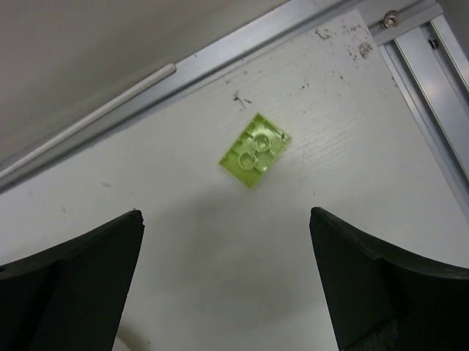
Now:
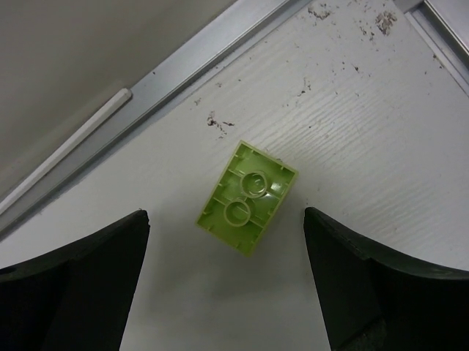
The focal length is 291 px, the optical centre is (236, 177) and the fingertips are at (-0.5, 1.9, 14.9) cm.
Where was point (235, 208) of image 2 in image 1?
[244, 159]
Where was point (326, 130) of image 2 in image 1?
[314, 116]
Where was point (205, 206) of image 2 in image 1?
[226, 153]
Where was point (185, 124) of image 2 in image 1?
[215, 96]
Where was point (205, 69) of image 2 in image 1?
[234, 59]
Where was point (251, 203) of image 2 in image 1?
[257, 155]
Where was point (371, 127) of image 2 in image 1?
[344, 118]
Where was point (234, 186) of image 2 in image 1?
[247, 142]
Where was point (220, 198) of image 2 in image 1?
[236, 149]
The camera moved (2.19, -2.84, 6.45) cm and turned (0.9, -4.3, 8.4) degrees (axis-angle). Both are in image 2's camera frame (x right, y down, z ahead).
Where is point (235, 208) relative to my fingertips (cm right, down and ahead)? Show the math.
Same point in image 1: (244, 159)
Lens distortion: small
Corrected for the turn = (244, 159) rotated by (-0.9, 4.3, -8.4) degrees = (263, 161)
Shift in y = 161 - 208 = -47 px
Pixels from centre = 161 - 177 = -16 px
Depth = (focal length * move down - pixels from centre * move ahead) / shift = (291 * (-2.84) - (-16) * 6.45) / (-47) = (-826.44 - (-103.2)) / (-47) = -723.24 / (-47) = 15.4 cm
Right of the camera = (x - centre x) * depth / focal length = (235 - 236) * 15.4 / 291 = -0.1 cm
Down from the camera = (y - centre y) * depth / focal length = (208 - 177) * 15.4 / 291 = 1.6 cm
Offset = (right, down, depth) - fingertips = (-0.1, 1.6, 15.4) - (-0.5, 1.9, 14.9) = (0.4, -0.3, 0.5) cm
Would closing now pinch that exact spot? maybe
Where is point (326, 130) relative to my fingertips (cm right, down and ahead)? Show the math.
Same point in image 1: (314, 116)
Lens distortion: small
Corrected for the turn = (314, 116) rotated by (-0.9, 4.3, -8.4) degrees = (328, 107)
Shift in y = 107 - 130 = -23 px
Pixels from centre = 107 - 177 = -70 px
Depth = (focal length * move down - pixels from centre * move ahead) / shift = (291 * (-2.84) - (-70) * 6.45) / (-23) = (-826.44 - (-451.5)) / (-23) = -374.94 / (-23) = 16.3 cm
Right of the camera = (x - centre x) * depth / focal length = (326 - 236) * 16.3 / 291 = 5.0 cm
Down from the camera = (y - centre y) * depth / focal length = (130 - 177) * 16.3 / 291 = -2.6 cm
Offset = (right, down, depth) - fingertips = (5.0, -2.6, 16.3) - (-0.5, 1.9, 14.9) = (5.5, -4.5, 1.4) cm
Would closing now pinch that exact spot? no
